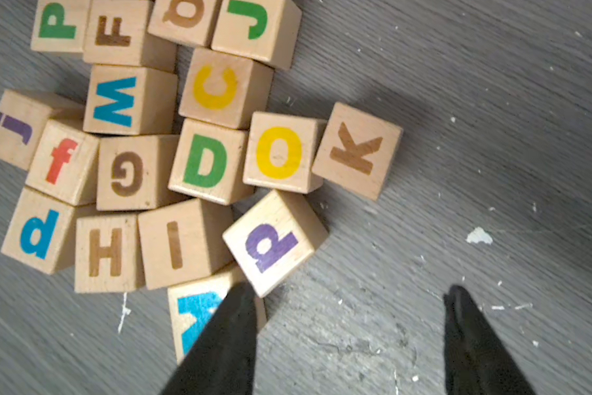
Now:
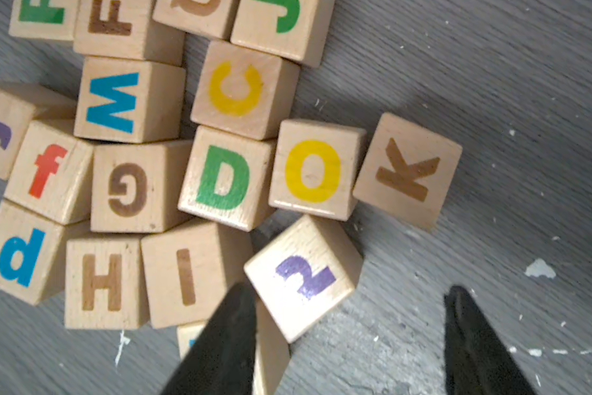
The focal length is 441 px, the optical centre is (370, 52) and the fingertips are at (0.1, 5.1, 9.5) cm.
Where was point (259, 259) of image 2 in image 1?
[234, 228]
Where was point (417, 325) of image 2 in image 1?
[375, 288]
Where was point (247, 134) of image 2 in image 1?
[225, 124]
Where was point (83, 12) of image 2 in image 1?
[91, 28]
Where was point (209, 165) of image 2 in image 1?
[194, 151]
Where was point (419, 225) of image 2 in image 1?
[370, 197]
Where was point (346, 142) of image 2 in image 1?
[306, 127]
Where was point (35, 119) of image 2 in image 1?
[51, 118]
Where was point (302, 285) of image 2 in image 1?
[270, 248]
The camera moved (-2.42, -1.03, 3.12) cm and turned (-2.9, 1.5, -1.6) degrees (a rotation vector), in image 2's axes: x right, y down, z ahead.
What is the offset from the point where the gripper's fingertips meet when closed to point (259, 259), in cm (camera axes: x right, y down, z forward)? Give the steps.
Match in image 1: (234, 228)
Lens distortion: small
Without the rotation = (234, 228) rotated by (2.9, -1.5, 1.6) degrees = (219, 200)
Parallax in y = 200 − 259 = -59 px
Pixels from centre = 200 − 52 = 148 px
Depth = (focal length × move down − pixels from centre × move ahead) / parallax = (441 × (-1.03) − 148 × 3.12) / (-59) = (-454.23 − 461.76) / (-59) = -915.99 / (-59) = 15.5 cm
Right of the camera ≈ -3.9 cm
Down from the camera ≈ 6.8 cm
From the fingertips = (right, down, depth) − fingertips = (-3.9, 6.8, 15.5) − (0.1, 5.1, 9.5) = (-4.0, 1.7, 6.0) cm
Is that point where the fingertips would close? no
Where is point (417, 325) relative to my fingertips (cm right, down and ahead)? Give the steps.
Match in image 1: (375, 288)
Lens distortion: small
Without the rotation = (375, 288) rotated by (2.9, -1.5, 1.6) degrees = (357, 260)
Parallax in y = 260 − 325 = -65 px
Pixels from centre = 260 − 52 = 208 px
Depth = (focal length × move down − pixels from centre × move ahead) / parallax = (441 × (-1.03) − 208 × 3.12) / (-65) = (-454.23 − 648.96) / (-65) = -1103.19 / (-65) = 17.0 cm
Right of the camera ≈ 1.8 cm
Down from the camera ≈ 9.9 cm
From the fingertips = (right, down, depth) − fingertips = (1.8, 9.9, 17.0) − (0.1, 5.1, 9.5) = (1.7, 4.8, 7.5) cm
Is that point where the fingertips would close? no
